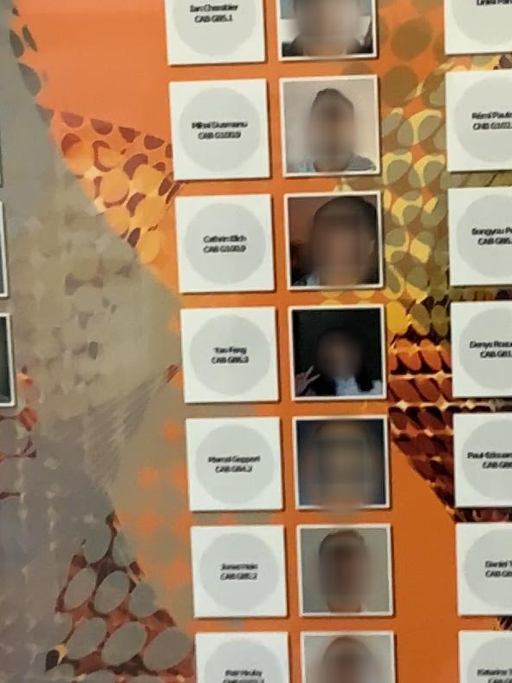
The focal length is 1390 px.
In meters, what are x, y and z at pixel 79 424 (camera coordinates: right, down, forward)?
(-0.14, 0.07, 1.12)

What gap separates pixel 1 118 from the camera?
3.56 ft

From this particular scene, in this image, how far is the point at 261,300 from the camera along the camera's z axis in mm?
1082

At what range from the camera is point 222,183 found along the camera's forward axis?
1070 millimetres

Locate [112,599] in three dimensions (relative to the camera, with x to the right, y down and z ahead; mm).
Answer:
(-116, 208, 1135)

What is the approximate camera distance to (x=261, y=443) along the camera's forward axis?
1100mm

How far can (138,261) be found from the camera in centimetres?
109

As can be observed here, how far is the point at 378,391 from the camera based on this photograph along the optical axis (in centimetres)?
108

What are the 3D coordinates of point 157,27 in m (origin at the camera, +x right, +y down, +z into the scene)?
(-0.08, -0.24, 1.06)

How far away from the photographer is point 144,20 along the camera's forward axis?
1.06 m

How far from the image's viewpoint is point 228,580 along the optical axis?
1120 millimetres

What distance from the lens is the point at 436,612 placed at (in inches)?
43.4
